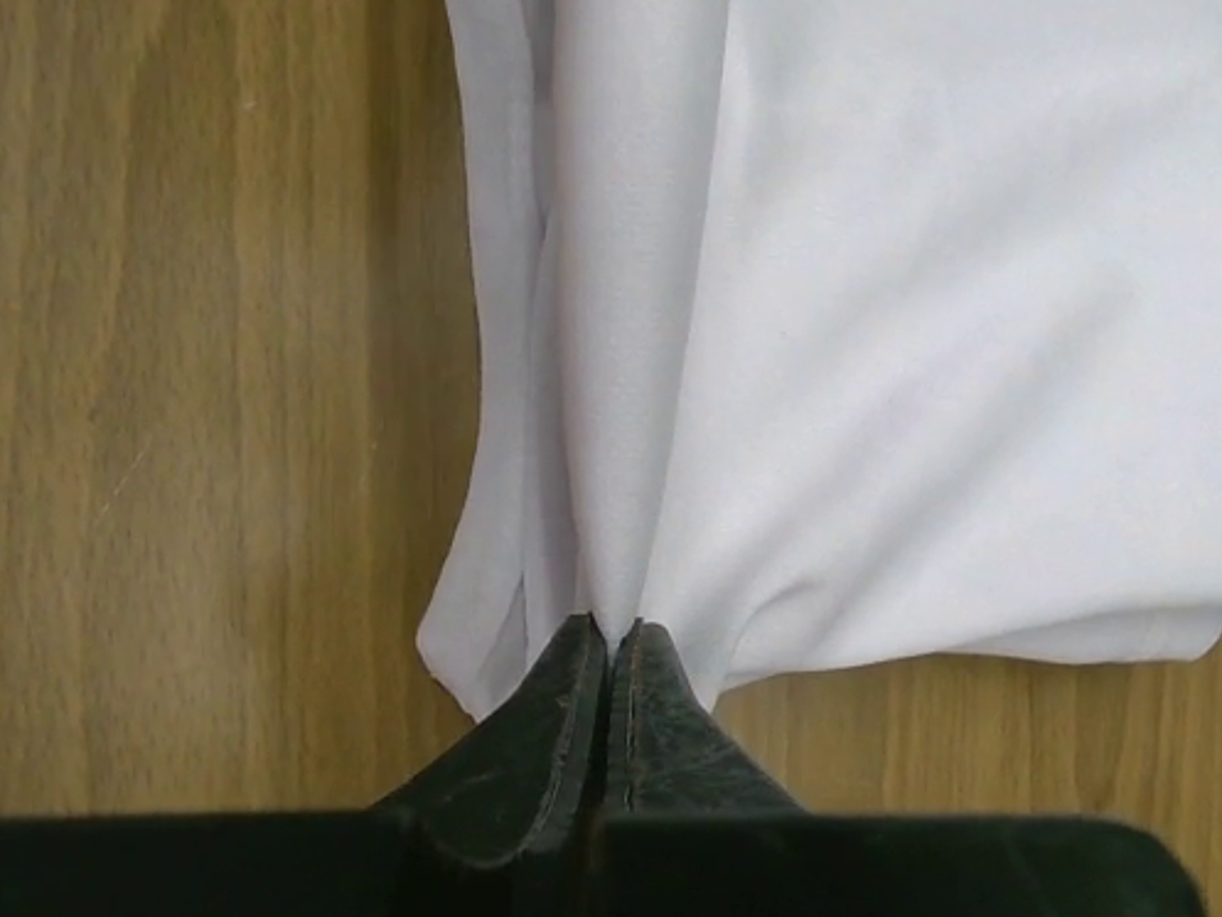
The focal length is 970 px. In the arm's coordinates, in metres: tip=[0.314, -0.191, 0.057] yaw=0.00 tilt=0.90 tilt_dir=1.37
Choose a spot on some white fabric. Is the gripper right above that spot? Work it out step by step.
White fabric: pixel (908, 266)
Where the gripper would land: (574, 612)
Gap right in the image ≈ 0.054 m
Gap up in the image ≈ 0.062 m
Image right, in the arm's axes = (cos(yaw), sin(yaw)) = (cos(0.00), sin(0.00)) = (1.000, 0.000)
Image up, in the arm's axes = (-sin(yaw), cos(yaw)) = (0.000, 1.000)
Move = gap right · image right + gap up · image up = 0.054 · (1.000, 0.000) + 0.062 · (0.000, 1.000) = (0.054, 0.062) m
New position = tip + move = (0.314, -0.191) + (0.054, 0.062) = (0.368, -0.129) m
Length of the move = √(0.054² + 0.062²) = 0.082 m
Lined up (within 0.02 m)? 0.082 ≥ 0.02, so no
